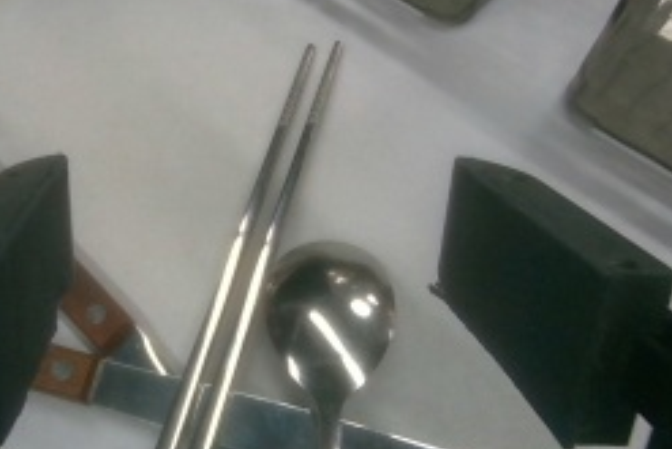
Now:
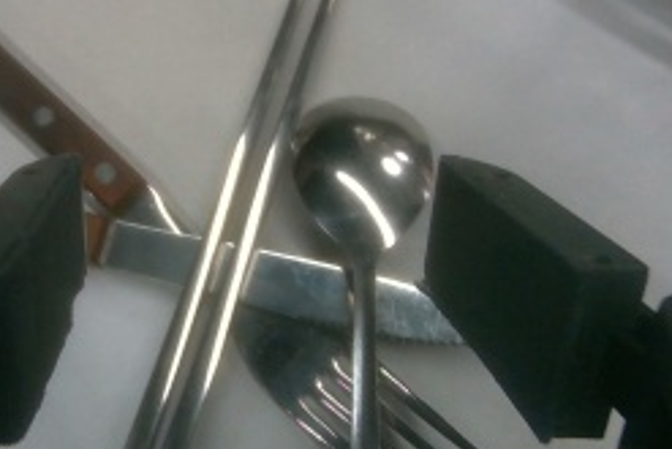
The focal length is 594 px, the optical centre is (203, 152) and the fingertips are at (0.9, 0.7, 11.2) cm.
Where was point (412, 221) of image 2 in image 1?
[379, 360]
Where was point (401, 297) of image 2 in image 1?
[365, 441]
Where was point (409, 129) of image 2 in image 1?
[377, 272]
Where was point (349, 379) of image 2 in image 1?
out of view
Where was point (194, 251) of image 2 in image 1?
[176, 390]
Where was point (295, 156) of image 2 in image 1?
[271, 297]
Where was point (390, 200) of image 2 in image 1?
[358, 340]
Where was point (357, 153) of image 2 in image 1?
[329, 296]
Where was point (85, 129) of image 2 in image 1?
[80, 271]
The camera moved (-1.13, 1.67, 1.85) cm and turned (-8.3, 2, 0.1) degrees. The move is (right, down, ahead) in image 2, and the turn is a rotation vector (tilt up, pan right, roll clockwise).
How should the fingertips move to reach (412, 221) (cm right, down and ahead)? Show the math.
Same point in image 1: (379, 360)
Lens distortion: small
Corrected for the turn = (379, 360) rotated by (8.3, -2, -0.1) degrees = (351, 266)
Shift in x = 351 − 412 = -61 px
Pixels from centre = 351 − 203 = 148 px
Depth = (focal length × move right − pixels from centre × move ahead) / shift = (594 × (-1.13) − 148 × 1.85) / (-61) = (-671.22 − 273.8) / (-61) = -945.02 / (-61) = 15.5 cm
Right of the camera = (x − centre x) × depth / focal length = (412 − 203) × 15.5 / 594 = 5.5 cm
Down from the camera = (y − centre y) × depth / focal length = (221 − 152) × 15.5 / 594 = 1.8 cm
Offset = (right, down, depth) − fingertips = (5.5, 1.8, 15.5) − (0.9, 0.7, 11.2) = (4.6, 1.1, 4.3) cm
Is that point where the fingertips would close? no
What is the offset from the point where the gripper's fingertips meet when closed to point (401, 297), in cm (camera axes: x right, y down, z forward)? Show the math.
Same point in image 1: (365, 441)
Lens distortion: small
Corrected for the turn = (365, 441) rotated by (8.3, -2, -0.1) degrees = (335, 339)
Shift in x = 335 − 401 = -66 px
Pixels from centre = 335 − 203 = 132 px
Depth = (focal length × move right − pixels from centre × move ahead) / shift = (594 × (-1.13) − 132 × 1.85) / (-66) = (-671.22 − 244.2) / (-66) = -915.42 / (-66) = 13.9 cm
Right of the camera = (x − centre x) × depth / focal length = (401 − 203) × 13.9 / 594 = 4.6 cm
Down from the camera = (y − centre y) × depth / focal length = (297 − 152) × 13.9 / 594 = 3.4 cm
Offset = (right, down, depth) − fingertips = (4.6, 3.4, 13.9) − (0.9, 0.7, 11.2) = (3.7, 2.7, 2.7) cm
Is that point where the fingertips would close? no
